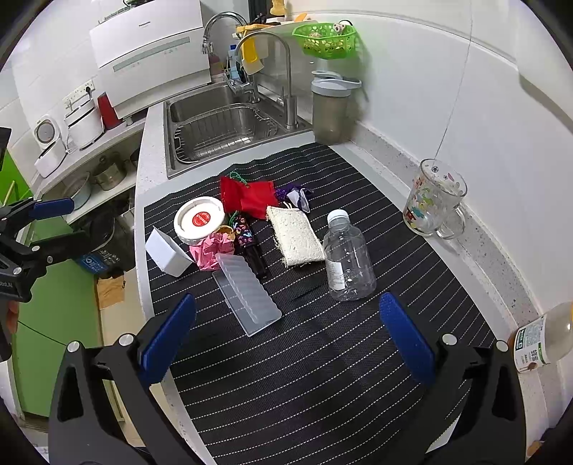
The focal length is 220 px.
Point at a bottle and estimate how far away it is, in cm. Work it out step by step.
Pixel: (347, 258)
Endpoints: (324, 259), (367, 250)
Span in pixels = sqrt((367 - 324)^2 + (259 - 250)^2) = 44 px
Real span ≈ 5.6 cm
Distance = focal length * real span / span in pixels = 220 * 5.6 / 44 = 28.0 cm
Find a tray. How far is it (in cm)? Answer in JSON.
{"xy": [247, 297], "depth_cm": 24.9}
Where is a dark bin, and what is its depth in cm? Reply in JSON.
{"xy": [104, 247], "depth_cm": 97.9}
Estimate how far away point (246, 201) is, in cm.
34.7
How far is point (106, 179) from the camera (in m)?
1.046
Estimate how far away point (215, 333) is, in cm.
25.6
